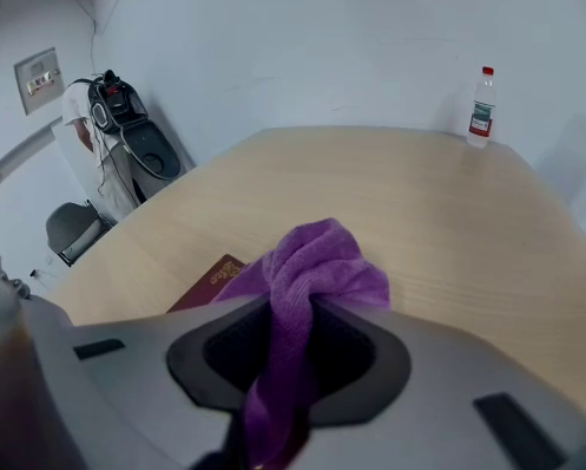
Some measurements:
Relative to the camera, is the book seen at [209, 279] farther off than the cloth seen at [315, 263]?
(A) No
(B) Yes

B

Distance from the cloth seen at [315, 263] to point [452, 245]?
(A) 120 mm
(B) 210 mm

B

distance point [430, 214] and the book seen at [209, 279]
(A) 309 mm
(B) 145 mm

A

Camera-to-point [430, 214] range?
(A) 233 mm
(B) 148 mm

A

